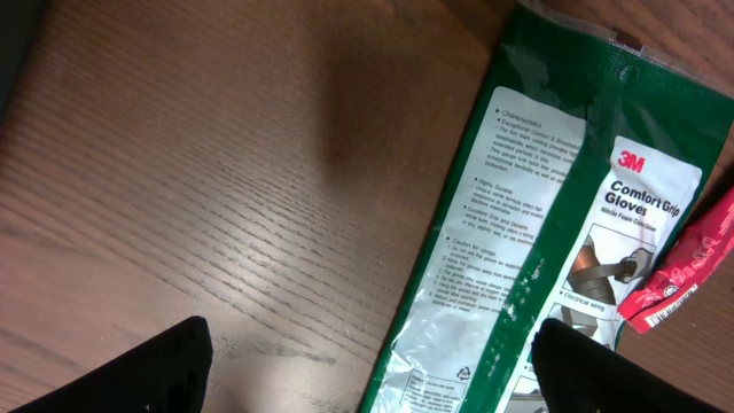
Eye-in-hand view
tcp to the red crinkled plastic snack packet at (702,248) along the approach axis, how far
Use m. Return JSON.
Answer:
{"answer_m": 0.101}
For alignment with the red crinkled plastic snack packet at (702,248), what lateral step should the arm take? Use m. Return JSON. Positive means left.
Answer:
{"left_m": -0.182}
